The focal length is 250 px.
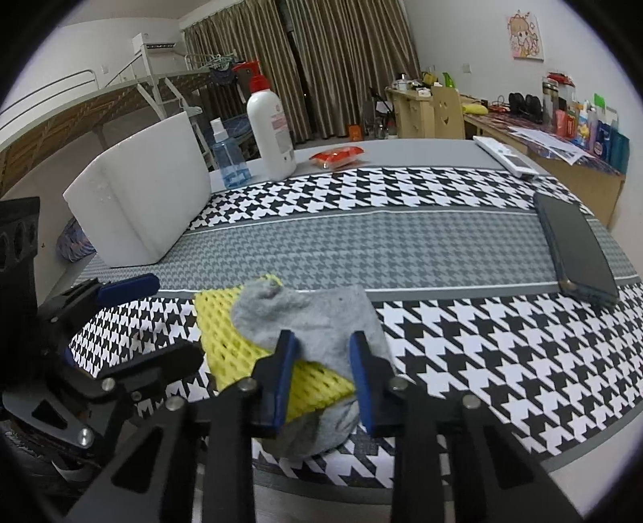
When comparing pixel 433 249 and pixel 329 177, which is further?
pixel 329 177

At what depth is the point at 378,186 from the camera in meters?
0.28

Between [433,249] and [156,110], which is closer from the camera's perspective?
[433,249]

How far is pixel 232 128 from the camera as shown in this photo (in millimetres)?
2797

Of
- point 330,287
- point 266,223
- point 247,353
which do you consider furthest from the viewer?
point 266,223

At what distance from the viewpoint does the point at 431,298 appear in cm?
15.5

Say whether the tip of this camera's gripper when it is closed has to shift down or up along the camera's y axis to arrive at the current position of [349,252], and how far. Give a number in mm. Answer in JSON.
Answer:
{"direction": "up", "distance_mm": 55}

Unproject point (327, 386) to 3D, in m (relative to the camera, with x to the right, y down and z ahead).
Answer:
(0.003, 0.055, 0.112)

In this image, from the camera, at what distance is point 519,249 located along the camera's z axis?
0.542 feet

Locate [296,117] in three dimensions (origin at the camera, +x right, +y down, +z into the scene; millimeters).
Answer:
(-383, -2359, 3173)

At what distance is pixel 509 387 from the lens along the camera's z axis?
0.10 metres

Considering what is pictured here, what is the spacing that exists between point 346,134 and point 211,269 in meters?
3.69

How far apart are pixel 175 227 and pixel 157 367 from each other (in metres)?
0.27

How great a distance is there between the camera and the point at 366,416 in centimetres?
7.2

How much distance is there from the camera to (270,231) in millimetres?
255

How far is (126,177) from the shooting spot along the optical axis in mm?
200

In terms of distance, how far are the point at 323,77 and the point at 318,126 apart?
0.83 meters

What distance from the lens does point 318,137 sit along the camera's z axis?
348.0 centimetres

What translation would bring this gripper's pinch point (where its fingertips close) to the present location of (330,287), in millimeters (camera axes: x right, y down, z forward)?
(5, -27, 51)

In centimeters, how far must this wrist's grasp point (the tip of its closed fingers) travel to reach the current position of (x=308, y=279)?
7.1

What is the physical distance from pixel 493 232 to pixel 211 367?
0.25m

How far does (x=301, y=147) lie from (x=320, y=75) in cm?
117.8

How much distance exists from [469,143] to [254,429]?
549mm

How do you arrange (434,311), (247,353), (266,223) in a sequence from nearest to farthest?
(247,353) < (434,311) < (266,223)

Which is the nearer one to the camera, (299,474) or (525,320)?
(299,474)

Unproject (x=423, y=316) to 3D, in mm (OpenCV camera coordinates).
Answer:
(65, 27, 146)

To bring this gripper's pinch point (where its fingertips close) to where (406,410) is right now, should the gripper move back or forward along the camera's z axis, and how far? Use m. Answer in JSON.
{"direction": "back", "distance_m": 0.063}
